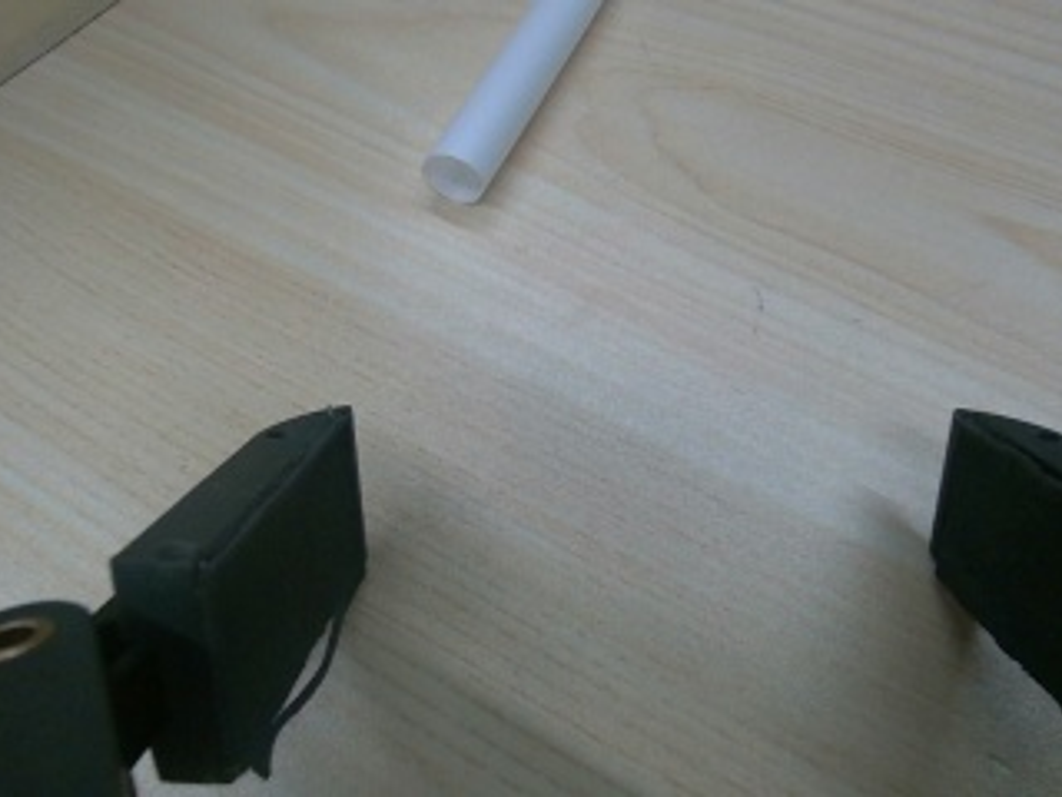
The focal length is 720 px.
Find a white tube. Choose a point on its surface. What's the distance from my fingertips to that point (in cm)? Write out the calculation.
Where the fingertips would meet: pixel (640, 440), depth ≈ 11.2 cm
White tube: pixel (512, 91), depth ≈ 13.4 cm
Forward = object depth − fingertip depth = 13.4 − 11.2 = 2.2 cm
Right of the fingertips ≈ -2.2 cm
Down from the fingertips ≈ -6.4 cm
Straight-line distance = √(forward² + right² + down²) = √(2.2² + (-2.2)² + (-6.4)²) = 7.1 cm
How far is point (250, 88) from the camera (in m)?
0.150
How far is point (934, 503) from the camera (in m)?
0.106
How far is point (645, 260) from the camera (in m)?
0.127
